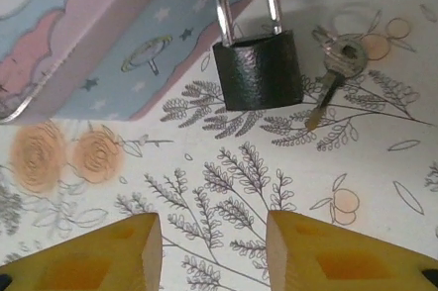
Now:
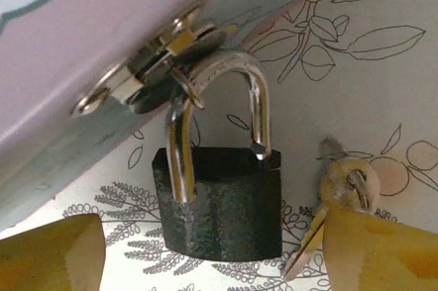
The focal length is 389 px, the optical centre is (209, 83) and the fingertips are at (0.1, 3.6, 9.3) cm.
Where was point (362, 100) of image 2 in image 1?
out of view
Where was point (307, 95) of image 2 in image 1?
[313, 2]
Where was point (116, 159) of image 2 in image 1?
[195, 68]
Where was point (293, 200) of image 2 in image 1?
[310, 73]
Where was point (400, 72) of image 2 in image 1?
out of view
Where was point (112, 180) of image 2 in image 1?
[192, 80]
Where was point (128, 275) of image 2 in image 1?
[205, 141]
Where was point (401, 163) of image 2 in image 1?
[383, 36]
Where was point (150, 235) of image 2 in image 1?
[218, 112]
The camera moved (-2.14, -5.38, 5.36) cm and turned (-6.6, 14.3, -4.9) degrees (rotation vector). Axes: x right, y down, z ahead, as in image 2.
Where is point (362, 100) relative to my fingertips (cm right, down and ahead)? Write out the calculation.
Match in image 1: out of view, so can't triangulate
Estimated depth ≈ 10.7 cm
Right of the camera = (x − centre x) × depth / focal length = (362 − 209) × 10.7 / 389 = 4.2 cm
Down from the camera = (y − centre y) × depth / focal length = (100 − 83) × 10.7 / 389 = 0.5 cm
Offset = (right, down, depth) − fingertips = (4.2, 0.5, 10.7) − (0.1, 3.6, 9.3) = (4.1, -3.1, 1.4) cm
Between the fingers? no
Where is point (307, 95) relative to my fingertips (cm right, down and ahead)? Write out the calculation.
Match in image 1: (313, 2)
Lens distortion: small
Without the rotation = (313, 2) rotated by (6.6, -14.3, 4.9) degrees = (223, -37)
Shift in y = -37 − 95 = -132 px
Pixels from centre = -37 − 83 = -120 px
Depth = (focal length × move down − pixels from centre × move ahead) / shift = (389 × (-5.38) − (-120) × 5.36) / (-132) = (-2092.82 − (-643.2)) / (-132) = -1449.62 / (-132) = 11.0 cm
Right of the camera = (x − centre x) × depth / focal length = (307 − 209) × 11.0 / 389 = 2.8 cm
Down from the camera = (y − centre y) × depth / focal length = (95 − 83) × 11.0 / 389 = 0.3 cm
Offset = (right, down, depth) − fingertips = (2.8, 0.3, 11.0) − (0.1, 3.6, 9.3) = (2.7, -3.3, 1.7) cm
Between the fingers? no
